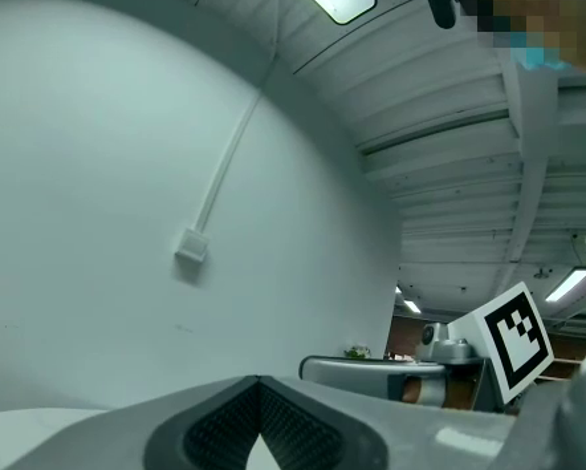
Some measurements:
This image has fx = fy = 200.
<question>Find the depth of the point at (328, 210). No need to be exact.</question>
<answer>approx. 1.10 meters</answer>
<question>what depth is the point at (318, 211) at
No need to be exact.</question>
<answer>approx. 1.04 meters</answer>
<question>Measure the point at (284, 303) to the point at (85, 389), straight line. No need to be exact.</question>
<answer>approx. 0.77 meters</answer>
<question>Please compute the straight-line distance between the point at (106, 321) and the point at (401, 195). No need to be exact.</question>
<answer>approx. 2.22 meters</answer>
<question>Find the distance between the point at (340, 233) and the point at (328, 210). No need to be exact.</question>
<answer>approx. 0.15 meters</answer>
